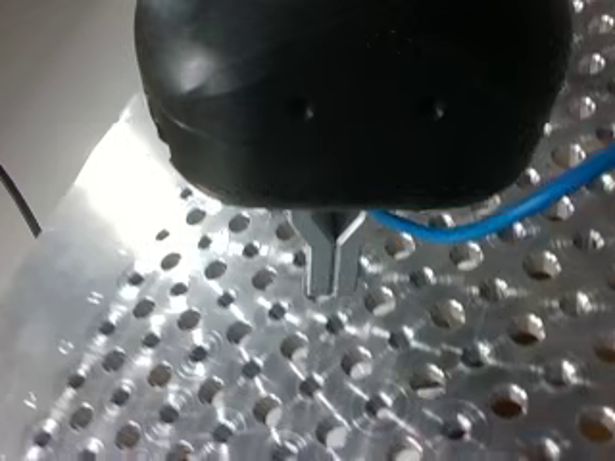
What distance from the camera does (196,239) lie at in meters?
0.211

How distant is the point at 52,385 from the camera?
7.60 inches

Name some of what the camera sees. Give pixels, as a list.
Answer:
- cable [544, 196]

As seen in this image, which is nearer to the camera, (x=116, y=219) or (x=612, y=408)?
(x=612, y=408)

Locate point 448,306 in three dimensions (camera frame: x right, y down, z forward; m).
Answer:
(0.039, 0.021, 0.164)

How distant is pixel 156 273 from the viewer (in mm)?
207

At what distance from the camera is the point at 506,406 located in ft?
0.474

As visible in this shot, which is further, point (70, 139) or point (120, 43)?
point (120, 43)

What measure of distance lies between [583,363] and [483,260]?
0.125ft

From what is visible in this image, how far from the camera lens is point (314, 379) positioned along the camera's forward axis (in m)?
0.165

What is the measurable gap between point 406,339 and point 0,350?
0.148m

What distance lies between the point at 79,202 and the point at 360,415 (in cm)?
15.5

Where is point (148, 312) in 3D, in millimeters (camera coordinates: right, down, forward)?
(-54, 28, 198)

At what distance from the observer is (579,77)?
19.7 cm

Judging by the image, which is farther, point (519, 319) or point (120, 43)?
point (120, 43)

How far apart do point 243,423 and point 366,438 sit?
36 mm

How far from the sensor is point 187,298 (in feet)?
0.644

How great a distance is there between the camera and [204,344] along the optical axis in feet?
0.601
